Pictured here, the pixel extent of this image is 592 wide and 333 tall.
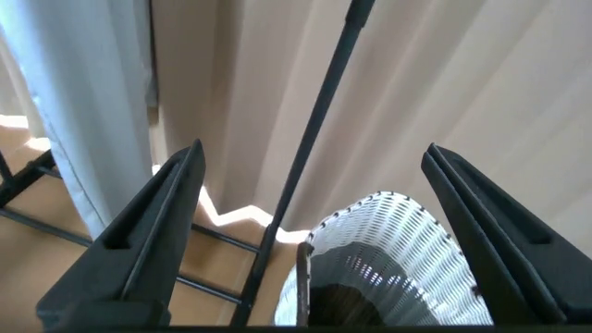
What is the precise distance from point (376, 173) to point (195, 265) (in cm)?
52.4

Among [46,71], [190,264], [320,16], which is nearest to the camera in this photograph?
[46,71]

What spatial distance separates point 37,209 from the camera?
0.79 m

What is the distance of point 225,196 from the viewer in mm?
944

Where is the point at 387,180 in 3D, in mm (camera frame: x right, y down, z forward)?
(221, 36, 711)

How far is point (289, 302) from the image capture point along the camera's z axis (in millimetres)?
422

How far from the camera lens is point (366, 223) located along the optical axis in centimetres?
58.8

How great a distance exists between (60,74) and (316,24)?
43.5 centimetres

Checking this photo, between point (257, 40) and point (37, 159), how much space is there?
0.75m

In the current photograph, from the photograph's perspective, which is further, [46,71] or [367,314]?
[367,314]

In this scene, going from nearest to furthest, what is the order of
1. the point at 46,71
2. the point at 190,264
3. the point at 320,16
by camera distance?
1. the point at 46,71
2. the point at 320,16
3. the point at 190,264

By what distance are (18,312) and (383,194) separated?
0.80 meters

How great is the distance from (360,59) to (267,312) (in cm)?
63.6

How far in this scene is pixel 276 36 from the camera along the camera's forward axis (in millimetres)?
619

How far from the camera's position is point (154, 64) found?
69.4cm

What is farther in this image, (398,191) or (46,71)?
(398,191)

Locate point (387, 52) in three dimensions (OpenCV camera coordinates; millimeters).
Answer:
(187, -226, 600)

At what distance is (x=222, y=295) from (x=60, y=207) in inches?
19.87

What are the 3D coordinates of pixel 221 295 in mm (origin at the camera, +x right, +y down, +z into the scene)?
(-177, 322, 743)

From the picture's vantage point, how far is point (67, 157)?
38.5cm

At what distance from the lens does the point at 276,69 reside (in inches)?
26.50

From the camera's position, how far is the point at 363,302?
2.352ft

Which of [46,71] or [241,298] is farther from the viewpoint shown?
[241,298]
